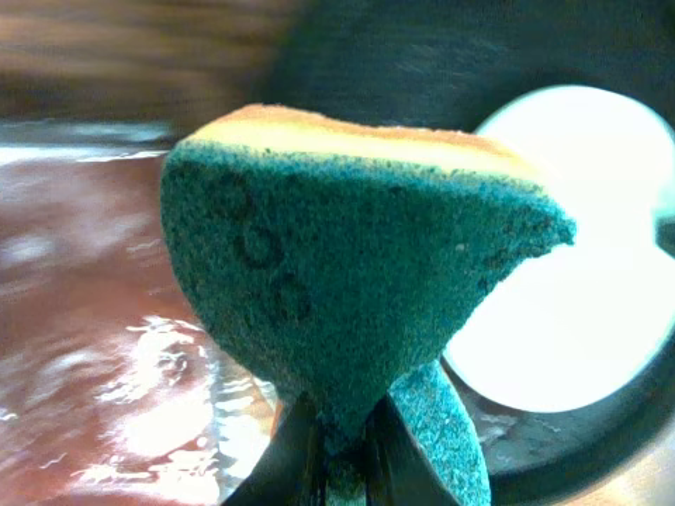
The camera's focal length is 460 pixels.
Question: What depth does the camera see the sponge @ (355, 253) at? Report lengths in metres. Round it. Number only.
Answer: 0.07

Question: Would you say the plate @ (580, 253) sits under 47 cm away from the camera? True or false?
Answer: True.

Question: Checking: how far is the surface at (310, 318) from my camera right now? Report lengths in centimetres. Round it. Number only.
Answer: 7

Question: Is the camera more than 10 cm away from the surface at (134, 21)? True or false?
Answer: True.

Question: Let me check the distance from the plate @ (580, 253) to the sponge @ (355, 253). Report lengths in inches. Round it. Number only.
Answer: 10

